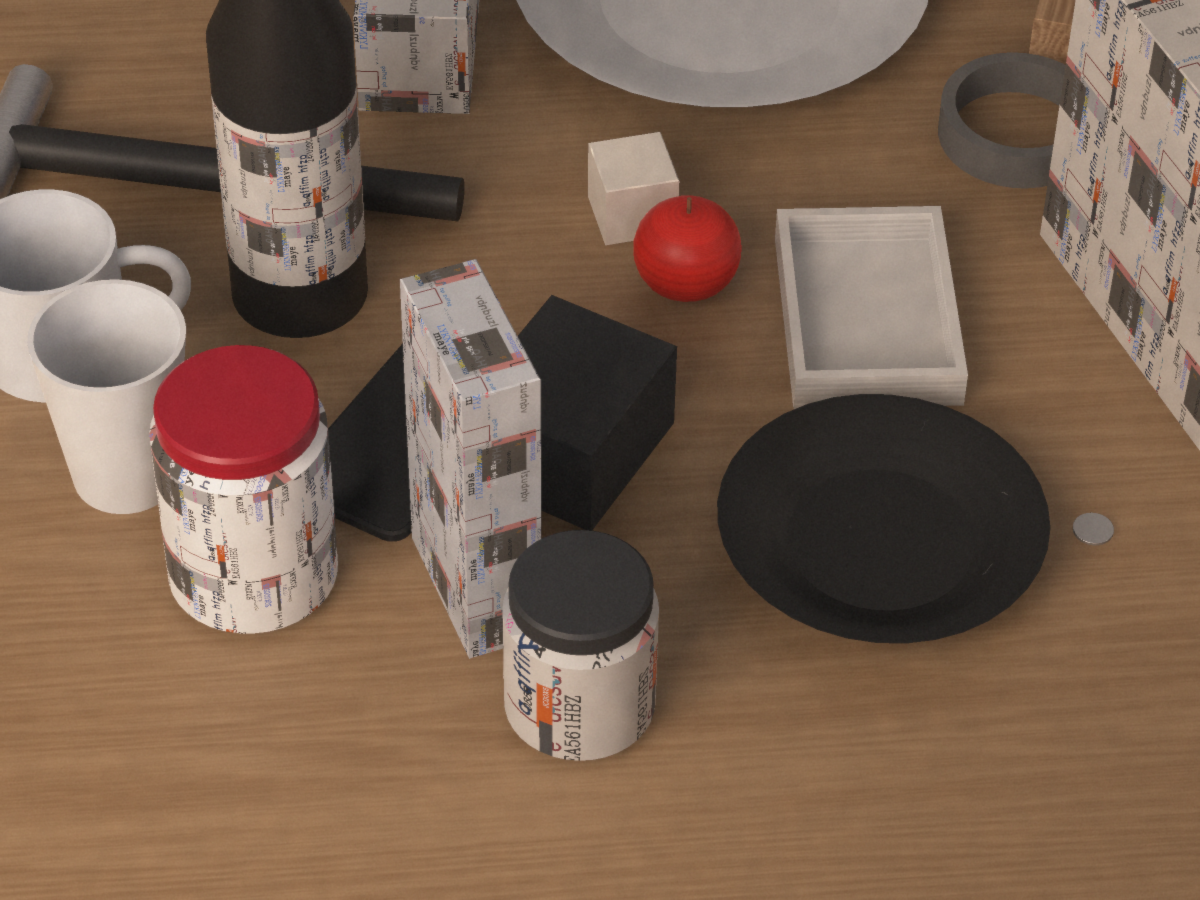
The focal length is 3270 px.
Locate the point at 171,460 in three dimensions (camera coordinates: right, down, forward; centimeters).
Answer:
(-20.7, 0.5, 157.9)

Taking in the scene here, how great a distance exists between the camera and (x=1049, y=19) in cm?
191.7

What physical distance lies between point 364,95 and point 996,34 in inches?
15.19

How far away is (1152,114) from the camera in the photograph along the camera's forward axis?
168.7cm

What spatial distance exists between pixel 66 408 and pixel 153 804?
0.21 m

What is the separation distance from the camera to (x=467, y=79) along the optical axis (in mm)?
1903

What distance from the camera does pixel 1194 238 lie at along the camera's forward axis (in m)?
1.68

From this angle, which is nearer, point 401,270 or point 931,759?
point 931,759

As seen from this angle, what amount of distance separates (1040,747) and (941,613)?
0.293ft

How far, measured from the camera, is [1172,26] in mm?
1668

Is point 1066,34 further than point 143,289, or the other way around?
point 1066,34

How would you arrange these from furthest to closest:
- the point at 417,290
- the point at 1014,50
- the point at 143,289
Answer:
the point at 1014,50, the point at 143,289, the point at 417,290

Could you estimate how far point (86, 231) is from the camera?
176.9 cm

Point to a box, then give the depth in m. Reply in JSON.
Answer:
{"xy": [596, 406], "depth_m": 1.681}

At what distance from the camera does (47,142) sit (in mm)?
1867

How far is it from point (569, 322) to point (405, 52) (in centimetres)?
25.2

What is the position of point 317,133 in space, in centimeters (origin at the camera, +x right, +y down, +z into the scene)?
(-14.6, -16.4, 169.3)

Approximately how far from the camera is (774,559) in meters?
1.68
